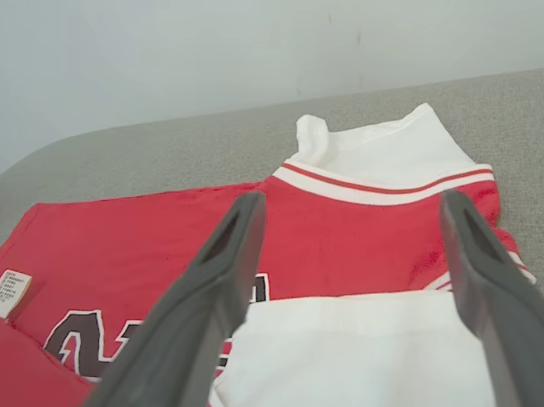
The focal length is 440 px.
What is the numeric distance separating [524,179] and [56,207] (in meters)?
0.405

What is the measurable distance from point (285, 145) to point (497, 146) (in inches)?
7.07

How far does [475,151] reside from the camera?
28.1 centimetres

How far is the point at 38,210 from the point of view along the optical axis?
0.464m

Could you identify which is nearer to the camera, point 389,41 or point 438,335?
point 438,335

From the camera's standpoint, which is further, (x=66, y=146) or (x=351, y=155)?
(x=66, y=146)

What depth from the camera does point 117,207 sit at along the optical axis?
1.316ft

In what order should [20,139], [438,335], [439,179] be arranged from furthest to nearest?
[20,139]
[439,179]
[438,335]

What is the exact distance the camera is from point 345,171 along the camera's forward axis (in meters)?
0.311

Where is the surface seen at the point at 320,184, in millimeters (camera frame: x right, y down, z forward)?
(32, -13, 295)

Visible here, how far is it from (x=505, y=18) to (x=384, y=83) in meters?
0.184

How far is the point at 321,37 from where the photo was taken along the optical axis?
0.589 m

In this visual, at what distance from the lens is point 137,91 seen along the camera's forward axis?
79.7 centimetres

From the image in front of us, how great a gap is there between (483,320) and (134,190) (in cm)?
38.7

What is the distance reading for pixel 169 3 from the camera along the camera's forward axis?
0.654 metres

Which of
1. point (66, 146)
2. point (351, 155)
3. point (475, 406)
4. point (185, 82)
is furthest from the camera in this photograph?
point (185, 82)

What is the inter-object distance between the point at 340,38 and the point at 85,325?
0.451 meters

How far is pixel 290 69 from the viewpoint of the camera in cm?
64.3

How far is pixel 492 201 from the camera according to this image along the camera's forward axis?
0.229 metres

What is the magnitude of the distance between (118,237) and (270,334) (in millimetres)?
179

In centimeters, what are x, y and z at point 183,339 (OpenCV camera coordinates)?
(-1.3, 2.1, 7.6)

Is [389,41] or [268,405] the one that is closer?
[268,405]

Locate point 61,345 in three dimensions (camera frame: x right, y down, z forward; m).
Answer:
(-0.126, 0.086, 0.308)
